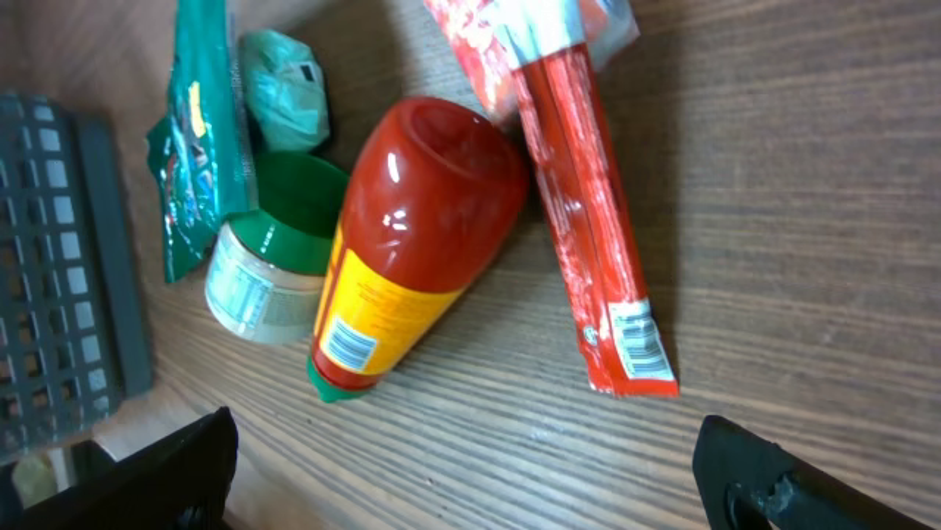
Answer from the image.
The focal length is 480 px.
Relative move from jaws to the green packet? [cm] 12.3 cm left / 3.3 cm up / 14.6 cm forward
